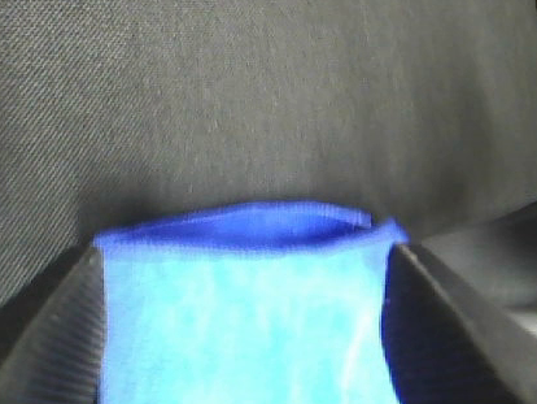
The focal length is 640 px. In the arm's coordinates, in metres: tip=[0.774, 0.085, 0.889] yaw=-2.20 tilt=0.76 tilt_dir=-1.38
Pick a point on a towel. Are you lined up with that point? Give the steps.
Towel: pixel (245, 347)
Where the gripper would land if lowered straight down: (9, 255)
Error right in the image ≈ 0.104 m
Error up in the image ≈ -0.042 m
Image right, in the arm's axes = (cos(yaw), sin(yaw)) = (cos(-2.20), sin(-2.20)) = (-0.589, -0.808)
Image up, in the arm's axes = (-sin(yaw), cos(yaw)) = (0.808, -0.589)
Move = error right × image right + error up × image up = 0.104 × (-0.589, -0.808) + (-0.042) × (0.808, -0.589) = (-0.095, -0.059) m
New position = tip + move = (0.774, 0.085) + (-0.095, -0.059) = (0.679, 0.026) m
Length of the move = √((-0.095)² + (-0.059)²) = 0.112 m
Lined up (within 0.02 m)? 0.112 ≥ 0.02, so no
